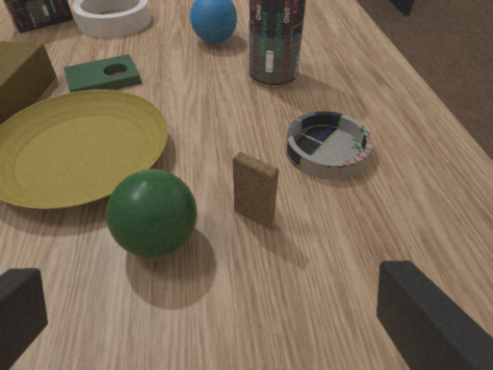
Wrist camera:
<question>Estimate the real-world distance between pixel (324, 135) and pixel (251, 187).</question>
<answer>5 inches</answer>
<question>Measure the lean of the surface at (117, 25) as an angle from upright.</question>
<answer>0°</answer>
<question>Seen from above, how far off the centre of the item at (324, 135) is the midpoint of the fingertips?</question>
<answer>8 inches</answer>
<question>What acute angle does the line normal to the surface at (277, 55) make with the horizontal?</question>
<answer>0°</answer>
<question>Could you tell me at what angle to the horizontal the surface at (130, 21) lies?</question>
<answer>90°</answer>
